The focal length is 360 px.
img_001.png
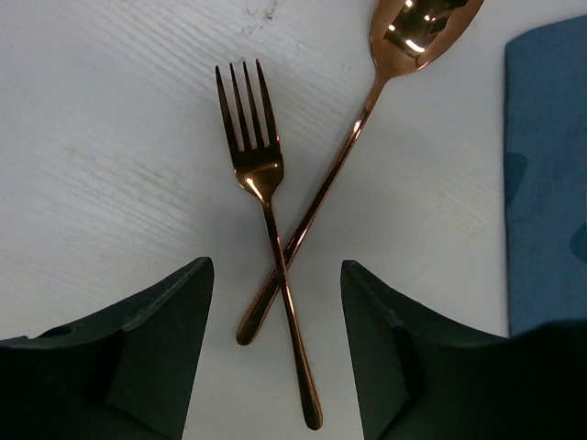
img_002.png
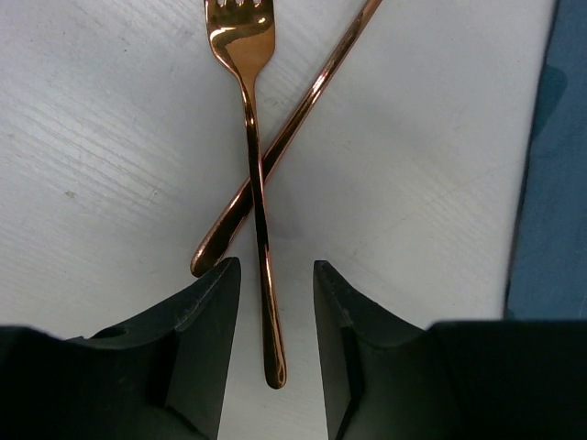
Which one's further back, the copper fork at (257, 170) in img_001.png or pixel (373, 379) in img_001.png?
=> The copper fork at (257, 170) in img_001.png, I'd say.
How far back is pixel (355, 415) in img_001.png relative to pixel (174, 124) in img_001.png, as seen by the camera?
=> The gap is 0.066m.
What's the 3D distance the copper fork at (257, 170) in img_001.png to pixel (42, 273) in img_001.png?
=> Close to 0.118m.
